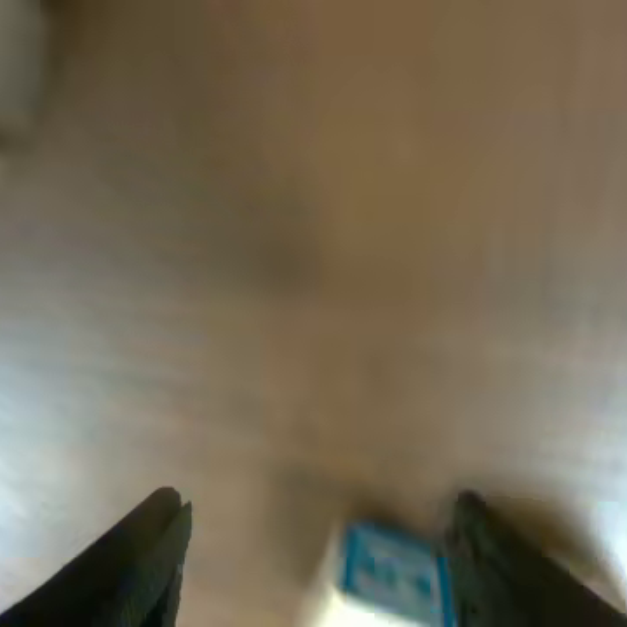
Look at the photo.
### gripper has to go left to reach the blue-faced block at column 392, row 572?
No

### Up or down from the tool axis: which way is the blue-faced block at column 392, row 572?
Move the gripper down.

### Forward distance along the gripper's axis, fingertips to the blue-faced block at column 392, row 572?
It's 2.9 centimetres.

